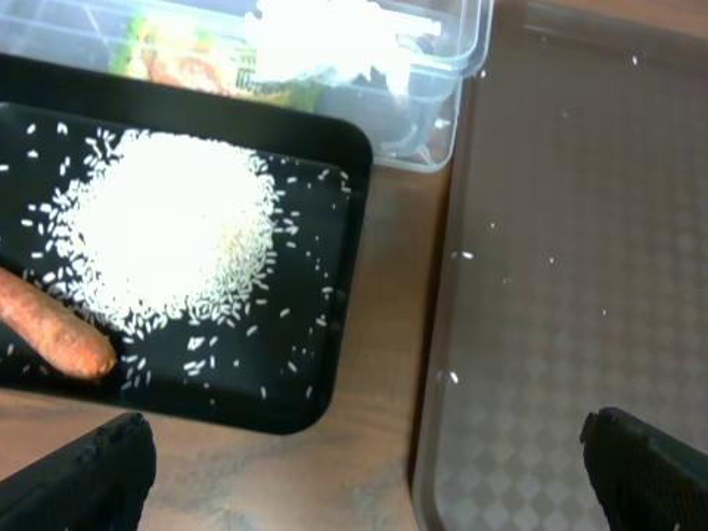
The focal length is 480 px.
- Please tell me the depth of the carrot stick at <24, 313> as seen from the camera.
- 260 millimeters
- Please tell me the depth of the black tray at <311, 176> as seen from the camera.
- 325 millimeters
- Please tell me the depth of the surface at <226, 189> as seen from the camera.
- 317 millimeters
- Please tell me the depth of the surface at <363, 382> as seen from the camera.
- 287 millimeters
- Please tell me the depth of the surface at <550, 309> as seen from the camera.
- 308 millimeters
- Please tell me the depth of the surface at <260, 202> as seen from the camera.
- 315 millimeters
- distance from camera to the surface at <133, 31>?
- 274 millimeters
- Check if the surface at <396, 314> is closer to camera than the surface at <269, 30>. Reply YES or NO.
- NO
